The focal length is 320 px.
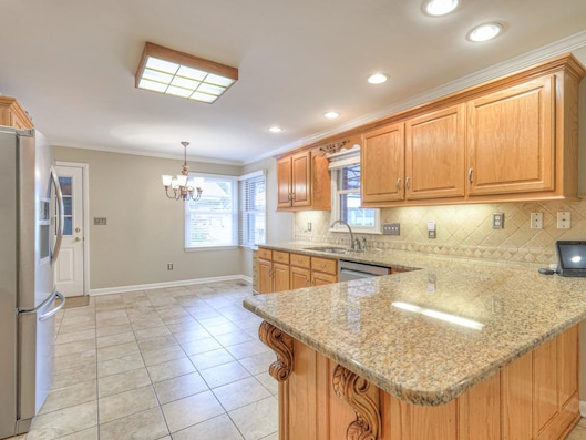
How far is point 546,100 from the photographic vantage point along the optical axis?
1.82 meters

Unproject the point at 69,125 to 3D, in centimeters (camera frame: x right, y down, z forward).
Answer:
(-277, -117, 419)

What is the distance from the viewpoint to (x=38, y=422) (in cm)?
207

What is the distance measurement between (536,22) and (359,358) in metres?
2.25

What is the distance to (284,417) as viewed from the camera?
1324mm

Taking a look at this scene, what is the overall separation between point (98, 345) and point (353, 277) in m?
2.62

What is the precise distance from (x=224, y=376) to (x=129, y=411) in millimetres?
679

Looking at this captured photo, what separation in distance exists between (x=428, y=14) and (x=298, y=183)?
261 cm

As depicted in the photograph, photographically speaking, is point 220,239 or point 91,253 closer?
point 91,253

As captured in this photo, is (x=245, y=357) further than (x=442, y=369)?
Yes

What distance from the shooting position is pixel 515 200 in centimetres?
198

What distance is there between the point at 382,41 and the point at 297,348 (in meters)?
1.95

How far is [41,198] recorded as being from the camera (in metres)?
2.13

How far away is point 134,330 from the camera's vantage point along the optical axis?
12.1 ft

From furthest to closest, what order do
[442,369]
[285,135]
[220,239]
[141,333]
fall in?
[220,239]
[285,135]
[141,333]
[442,369]

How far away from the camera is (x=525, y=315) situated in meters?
1.06

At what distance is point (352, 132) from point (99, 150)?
13.7ft

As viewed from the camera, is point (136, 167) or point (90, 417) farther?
point (136, 167)

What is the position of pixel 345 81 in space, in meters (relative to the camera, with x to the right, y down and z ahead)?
(0.45, -1.17, 2.69)

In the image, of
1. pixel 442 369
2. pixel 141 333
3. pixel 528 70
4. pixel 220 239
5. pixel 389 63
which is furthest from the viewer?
pixel 220 239

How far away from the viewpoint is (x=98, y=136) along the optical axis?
4.72 m

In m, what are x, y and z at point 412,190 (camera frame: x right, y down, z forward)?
(1.02, -0.25, 2.66)

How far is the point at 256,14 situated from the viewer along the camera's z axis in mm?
1874
